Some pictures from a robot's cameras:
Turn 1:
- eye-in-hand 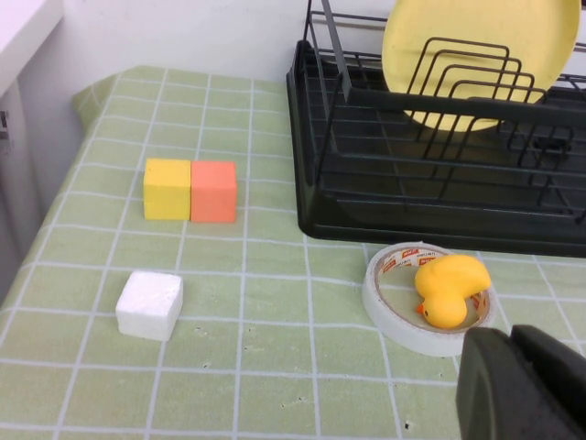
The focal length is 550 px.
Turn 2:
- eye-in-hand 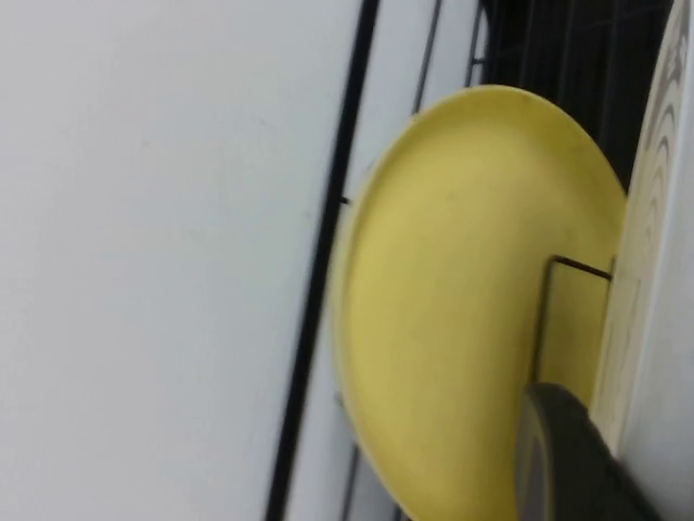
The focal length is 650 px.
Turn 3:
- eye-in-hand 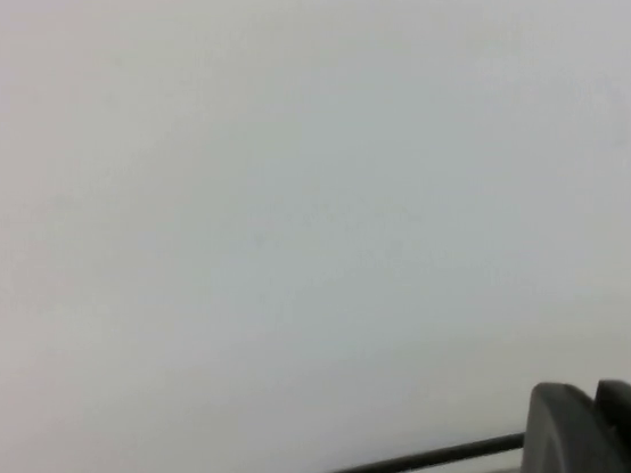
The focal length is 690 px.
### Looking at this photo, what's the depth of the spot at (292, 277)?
40.7 cm

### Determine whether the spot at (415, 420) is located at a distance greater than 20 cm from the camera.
Yes

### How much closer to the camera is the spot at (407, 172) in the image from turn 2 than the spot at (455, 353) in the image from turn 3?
16.8 cm

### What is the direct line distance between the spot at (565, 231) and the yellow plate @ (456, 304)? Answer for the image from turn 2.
7.2 cm

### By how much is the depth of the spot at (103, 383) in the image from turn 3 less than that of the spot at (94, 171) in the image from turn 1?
6.6 cm

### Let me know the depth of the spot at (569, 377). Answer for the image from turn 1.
8.9 cm

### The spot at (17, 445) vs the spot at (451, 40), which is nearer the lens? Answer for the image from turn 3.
The spot at (451, 40)

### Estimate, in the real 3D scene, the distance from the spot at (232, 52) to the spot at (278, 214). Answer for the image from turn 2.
8.9 cm

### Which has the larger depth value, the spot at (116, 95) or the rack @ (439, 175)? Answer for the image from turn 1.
The spot at (116, 95)

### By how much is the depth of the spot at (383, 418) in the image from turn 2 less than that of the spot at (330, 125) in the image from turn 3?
7.2 cm

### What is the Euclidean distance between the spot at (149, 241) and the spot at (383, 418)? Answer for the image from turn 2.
14.0 cm

